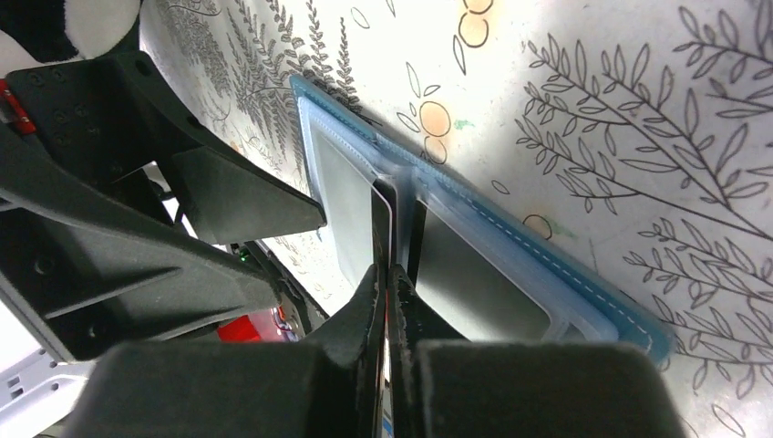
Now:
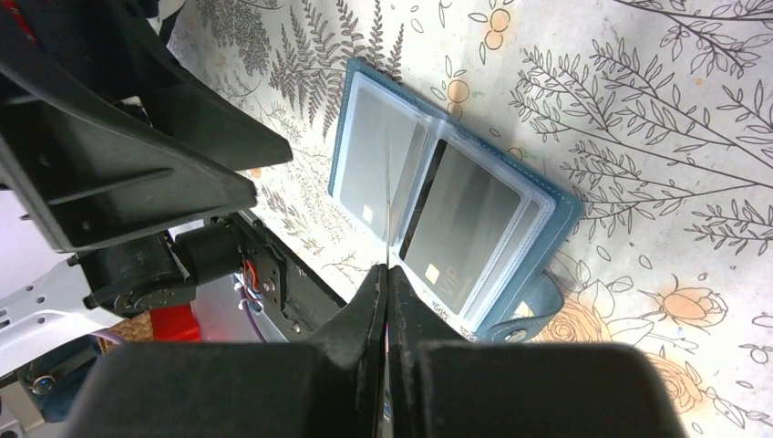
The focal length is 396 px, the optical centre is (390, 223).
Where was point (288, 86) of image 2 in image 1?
[253, 109]
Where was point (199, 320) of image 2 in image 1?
[257, 330]
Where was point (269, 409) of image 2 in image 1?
on the gripper
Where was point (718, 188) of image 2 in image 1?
out of view
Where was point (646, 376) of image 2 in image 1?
on the gripper
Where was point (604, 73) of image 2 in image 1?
[716, 84]
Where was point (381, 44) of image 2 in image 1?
[325, 50]
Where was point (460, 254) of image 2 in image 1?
hidden
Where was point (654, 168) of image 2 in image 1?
out of view
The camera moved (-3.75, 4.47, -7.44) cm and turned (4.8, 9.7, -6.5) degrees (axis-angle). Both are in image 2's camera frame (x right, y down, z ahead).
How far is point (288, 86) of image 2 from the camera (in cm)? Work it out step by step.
Match in image 1: (253, 109)
Lens distortion: small
With the camera's turn undone = (253, 109) rotated by (-4.8, -9.7, 6.5) degrees = (190, 118)
Parallax in x = 190 - 288 = -98 px
Pixels from centre = 190 - 390 = -200 px
Depth = (focal length * move right - pixels from centre * move ahead) / parallax = (396 * (-3.75) - (-200) * (-7.44)) / (-98) = (-1485 - 1488) / (-98) = -2973 / (-98) = 30.3 cm
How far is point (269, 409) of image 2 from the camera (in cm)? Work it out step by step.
Match in image 1: it moves with the camera, so can't triangulate
Depth: about 3.1 cm
